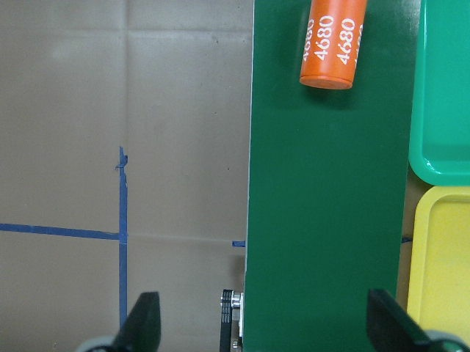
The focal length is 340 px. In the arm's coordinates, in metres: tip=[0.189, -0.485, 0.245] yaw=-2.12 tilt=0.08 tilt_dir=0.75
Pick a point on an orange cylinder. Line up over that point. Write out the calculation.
Orange cylinder: at (336, 20)
Where the gripper would land: (264, 222)
Offset right in the picture ≈ 0.061 m
Offset up in the picture ≈ 0.173 m
Picture right, in the arm's axes = (cos(yaw), sin(yaw)) = (cos(-2.12), sin(-2.12)) = (-0.522, -0.853)
Picture up, in the arm's axes = (-sin(yaw), cos(yaw)) = (0.853, -0.522)
Move = offset right × picture right + offset up × picture up = 0.061 × (-0.522, -0.853) + 0.173 × (0.853, -0.522) = (0.116, -0.142) m
Target = tip + move = (0.189, -0.485) + (0.116, -0.142) = (0.305, -0.627) m
Length of the move = √(0.116² + (-0.142)²) = 0.183 m
Lined up before moving (within 0.02 m)? 0.183 ≥ 0.02, so no
